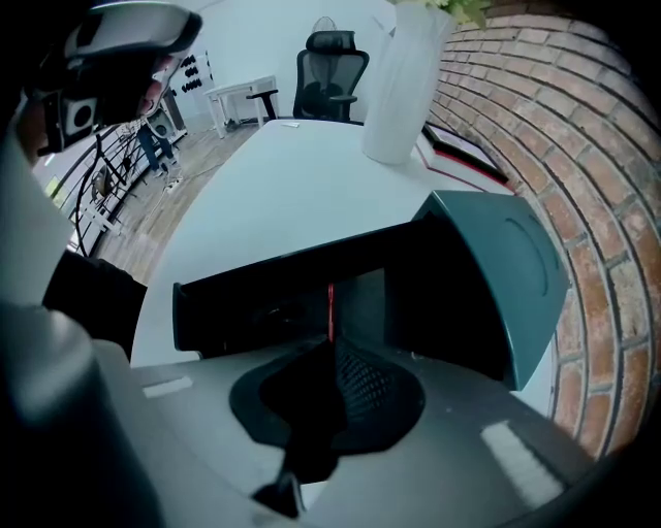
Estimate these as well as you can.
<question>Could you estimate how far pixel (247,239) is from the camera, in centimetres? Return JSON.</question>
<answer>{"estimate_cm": 14.9}</answer>
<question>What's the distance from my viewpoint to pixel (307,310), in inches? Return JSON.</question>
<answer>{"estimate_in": 5.1}</answer>
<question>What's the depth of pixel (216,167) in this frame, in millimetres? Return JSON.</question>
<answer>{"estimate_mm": 1385}</answer>
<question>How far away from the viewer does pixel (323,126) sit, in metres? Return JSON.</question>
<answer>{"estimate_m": 0.282}</answer>
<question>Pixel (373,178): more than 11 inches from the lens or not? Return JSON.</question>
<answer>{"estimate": false}</answer>
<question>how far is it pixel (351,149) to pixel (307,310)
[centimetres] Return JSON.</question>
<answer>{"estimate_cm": 27.1}</answer>
